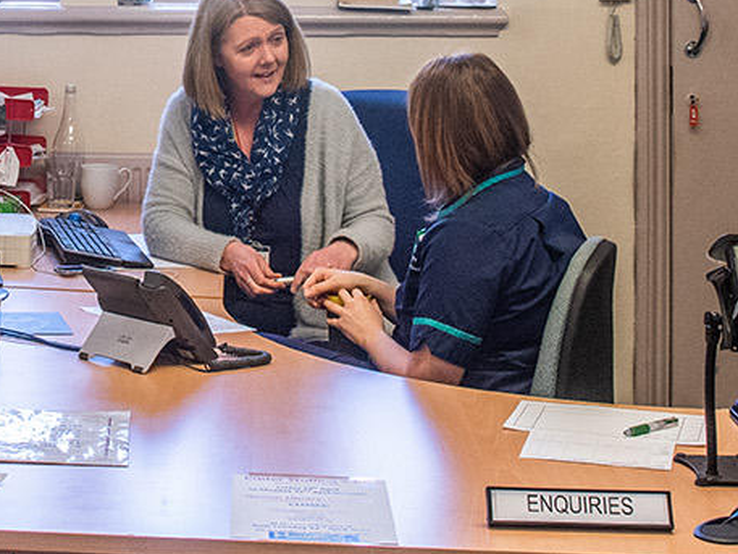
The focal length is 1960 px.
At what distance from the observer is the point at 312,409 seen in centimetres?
268

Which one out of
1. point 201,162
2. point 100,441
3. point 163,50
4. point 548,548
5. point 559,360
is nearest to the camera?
point 548,548

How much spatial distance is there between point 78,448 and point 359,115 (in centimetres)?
265

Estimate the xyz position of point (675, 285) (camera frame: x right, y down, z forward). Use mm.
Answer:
(780, 23, 5387)

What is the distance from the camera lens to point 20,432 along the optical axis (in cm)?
244

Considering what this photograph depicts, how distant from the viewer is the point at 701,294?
538 cm

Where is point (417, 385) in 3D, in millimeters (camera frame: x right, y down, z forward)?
(66, 154, 2862)

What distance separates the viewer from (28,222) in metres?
4.32

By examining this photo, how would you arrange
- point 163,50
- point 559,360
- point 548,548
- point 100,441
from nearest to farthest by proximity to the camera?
1. point 548,548
2. point 100,441
3. point 559,360
4. point 163,50

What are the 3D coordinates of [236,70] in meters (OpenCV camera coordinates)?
(-0.28, -0.43, 4.14)

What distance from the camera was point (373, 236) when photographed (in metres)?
4.05

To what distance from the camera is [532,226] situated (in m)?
3.04

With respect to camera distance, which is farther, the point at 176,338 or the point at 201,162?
the point at 201,162

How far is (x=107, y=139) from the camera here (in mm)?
5246

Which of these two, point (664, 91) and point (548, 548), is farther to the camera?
point (664, 91)

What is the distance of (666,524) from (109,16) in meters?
3.35

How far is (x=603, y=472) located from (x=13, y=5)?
3207 mm

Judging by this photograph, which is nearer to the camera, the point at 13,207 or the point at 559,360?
the point at 559,360

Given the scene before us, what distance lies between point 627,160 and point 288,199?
4.78 ft

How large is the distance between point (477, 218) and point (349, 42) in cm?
230

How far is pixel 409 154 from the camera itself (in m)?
4.82

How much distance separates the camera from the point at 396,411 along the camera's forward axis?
268cm

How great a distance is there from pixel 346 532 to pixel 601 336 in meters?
1.00
